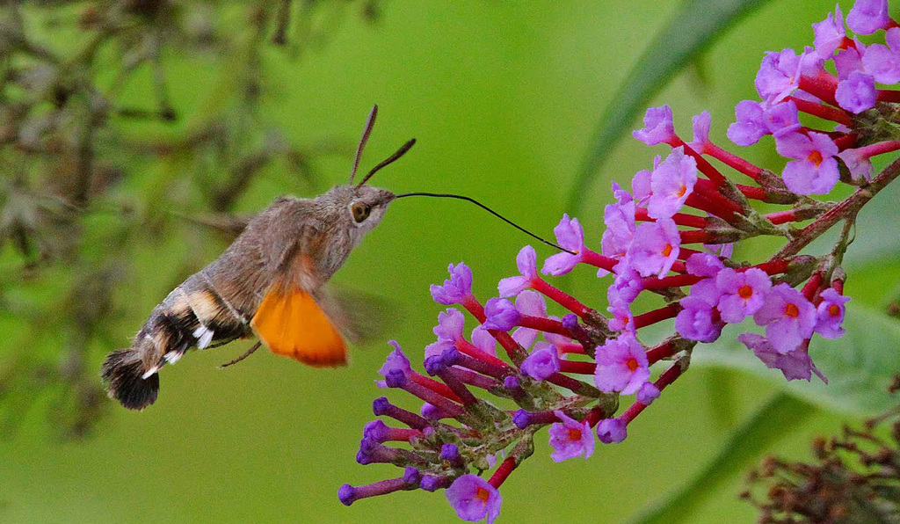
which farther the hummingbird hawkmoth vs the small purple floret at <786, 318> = hummingbird hawkmoth
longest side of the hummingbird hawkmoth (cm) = 5.1
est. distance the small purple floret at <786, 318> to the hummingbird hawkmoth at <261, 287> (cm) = 7.5
